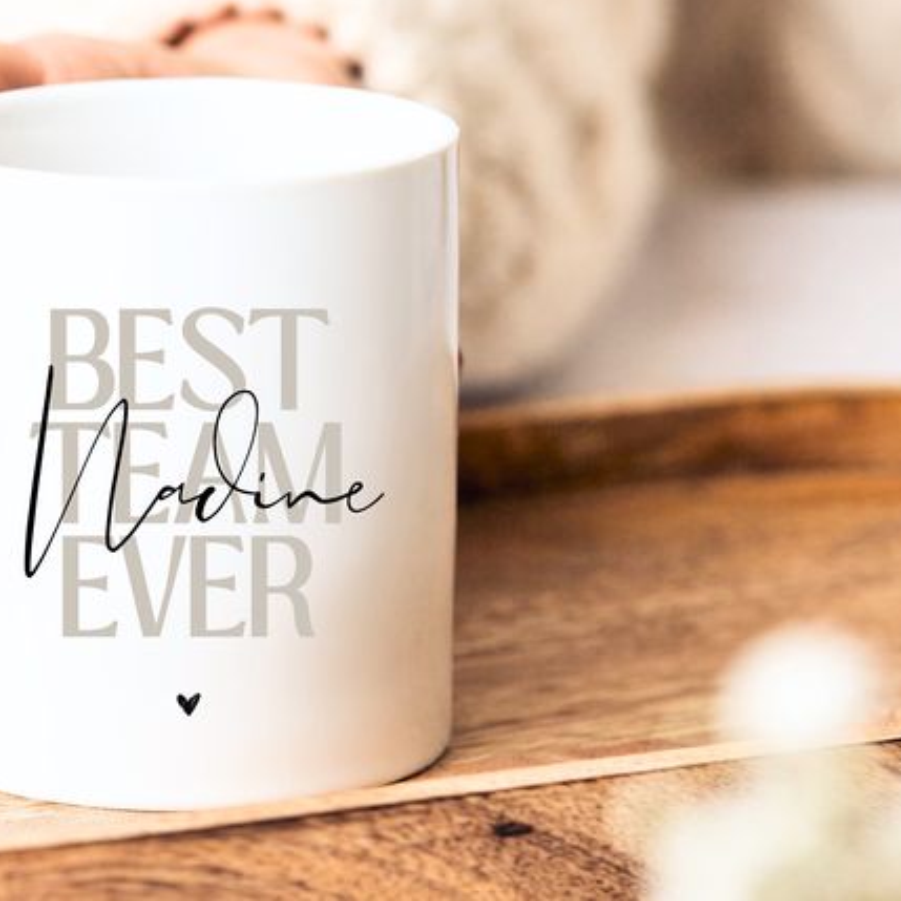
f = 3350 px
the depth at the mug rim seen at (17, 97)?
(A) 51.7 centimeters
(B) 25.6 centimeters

(A)

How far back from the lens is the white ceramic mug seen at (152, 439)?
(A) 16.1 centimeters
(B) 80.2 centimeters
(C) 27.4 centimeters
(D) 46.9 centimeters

(D)

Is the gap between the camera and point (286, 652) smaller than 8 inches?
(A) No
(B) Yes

(A)

